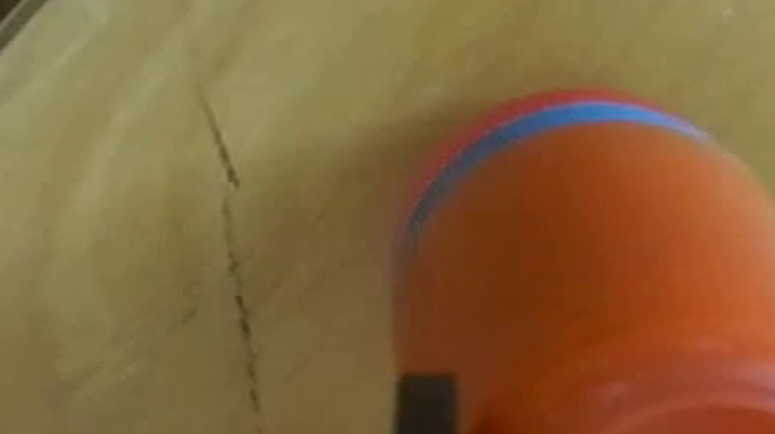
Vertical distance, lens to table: 27.8 centimeters
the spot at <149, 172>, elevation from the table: 0.0 centimeters
